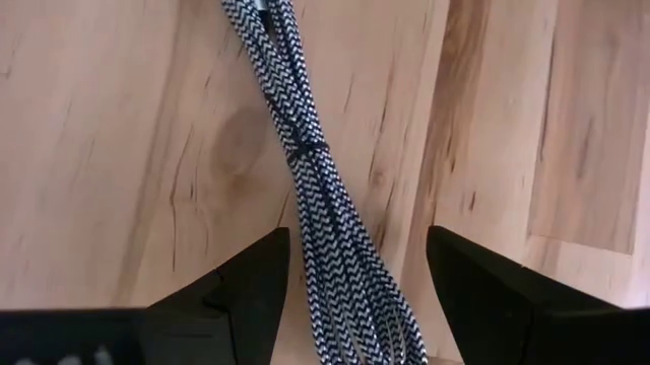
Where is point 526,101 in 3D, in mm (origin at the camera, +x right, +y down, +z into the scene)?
(76, -31, 128)

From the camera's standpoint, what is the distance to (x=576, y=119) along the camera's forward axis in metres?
0.13

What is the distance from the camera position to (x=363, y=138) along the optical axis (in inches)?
4.75

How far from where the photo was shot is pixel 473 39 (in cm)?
12.8

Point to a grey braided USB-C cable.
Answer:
[304, 152]

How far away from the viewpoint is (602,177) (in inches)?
5.02

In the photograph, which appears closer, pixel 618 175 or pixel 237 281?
pixel 237 281

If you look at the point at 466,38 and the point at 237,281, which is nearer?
the point at 237,281

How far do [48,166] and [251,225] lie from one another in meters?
0.07

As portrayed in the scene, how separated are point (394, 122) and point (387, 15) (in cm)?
4.2

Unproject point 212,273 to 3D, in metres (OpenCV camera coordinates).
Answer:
(-0.026, 0.020, 0.071)

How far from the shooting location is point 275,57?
4.50 inches

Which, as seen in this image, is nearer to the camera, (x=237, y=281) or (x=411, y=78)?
(x=237, y=281)

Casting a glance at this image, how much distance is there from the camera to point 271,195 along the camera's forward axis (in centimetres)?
11.6

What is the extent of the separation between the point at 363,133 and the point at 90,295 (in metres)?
0.11

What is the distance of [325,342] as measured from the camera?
10.9 centimetres

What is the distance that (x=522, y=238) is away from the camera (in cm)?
12.3

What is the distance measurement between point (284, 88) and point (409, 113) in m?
0.05
